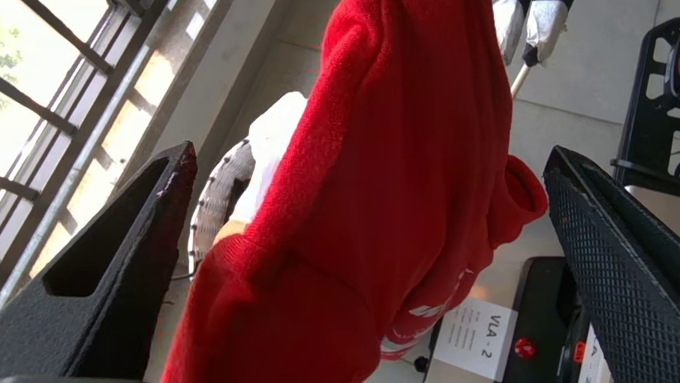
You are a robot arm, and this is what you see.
(1) The surface at (73, 67) is how far from the surface at (675, 134)?
Solution: The surface at (675, 134) and the surface at (73, 67) sit about 93.3 centimeters from each other.
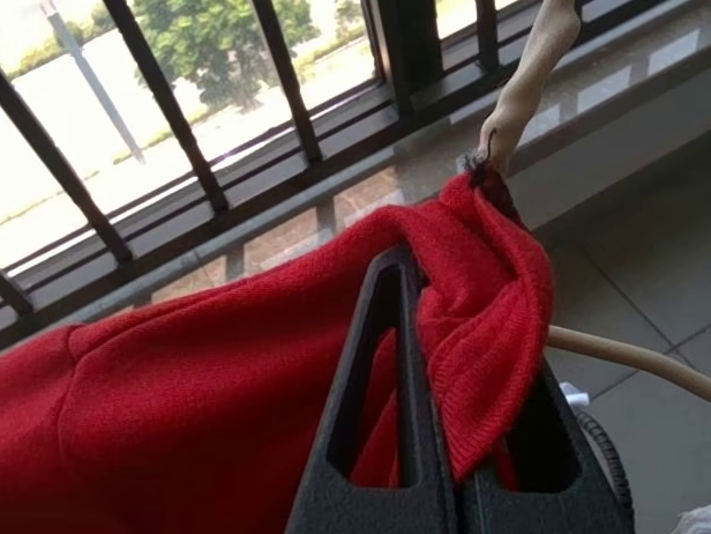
(2) The surface at (249, 22) is how far from the surface at (309, 0)?
Solution: The surface at (309, 0) and the surface at (249, 22) sit about 8.7 centimeters from each other.
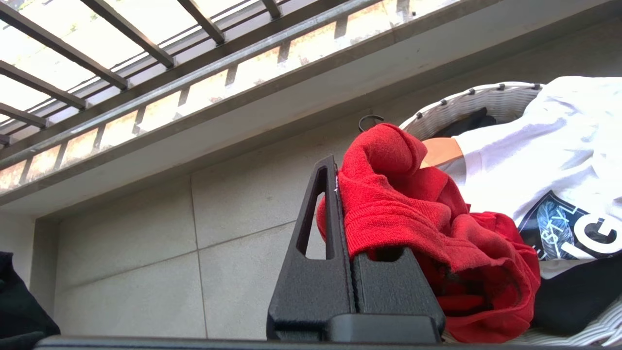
(3) The surface at (503, 206) is how far from the surface at (50, 293)?
Solution: The surface at (50, 293) and the surface at (503, 206) sit about 135.3 centimeters from each other.
